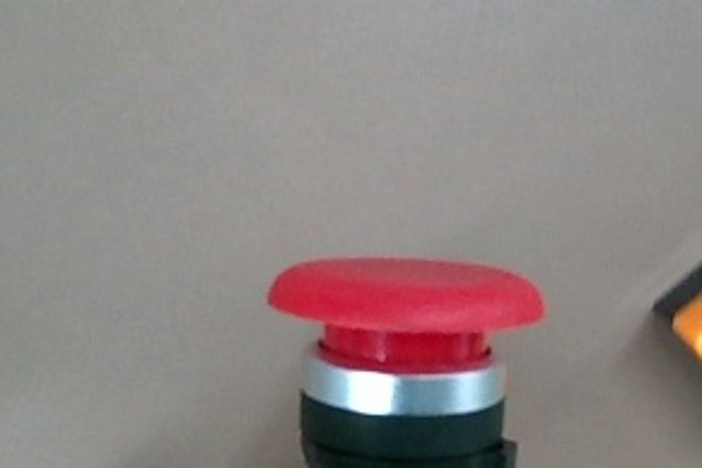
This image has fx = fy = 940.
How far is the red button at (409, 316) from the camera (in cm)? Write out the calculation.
Physical size ~ 3.5 cm
Edges: (295, 316), (541, 316)
Apparent size = 541 - 295 = 246 px
Distance = focal length * physical size / apparent size = 940 * 3.5 / 246 = 13.4 cm
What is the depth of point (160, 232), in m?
0.429
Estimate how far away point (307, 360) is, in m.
0.134
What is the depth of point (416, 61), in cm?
41.9
